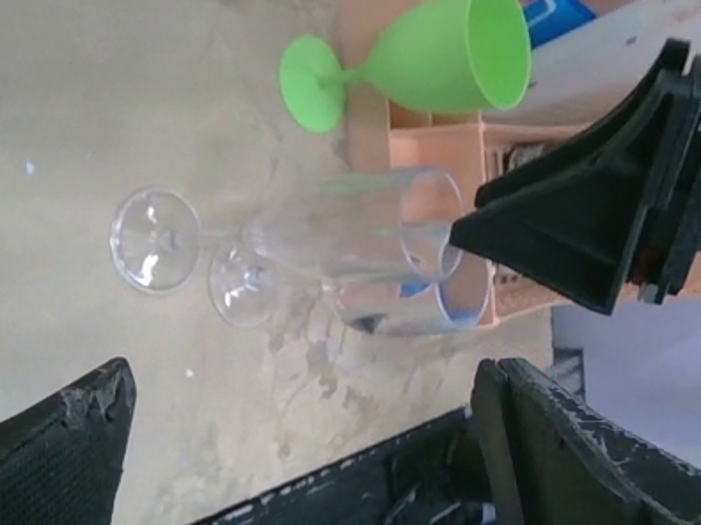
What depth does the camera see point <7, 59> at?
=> roughly 41.2 cm
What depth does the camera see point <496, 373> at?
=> roughly 14.3 cm
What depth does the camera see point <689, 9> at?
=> roughly 53.0 cm
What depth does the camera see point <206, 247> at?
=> roughly 51.5 cm
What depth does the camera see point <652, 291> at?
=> roughly 31.7 cm
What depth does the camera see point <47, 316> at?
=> roughly 42.8 cm
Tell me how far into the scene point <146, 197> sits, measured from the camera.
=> roughly 47.9 cm
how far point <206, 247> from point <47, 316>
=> roughly 12.1 cm
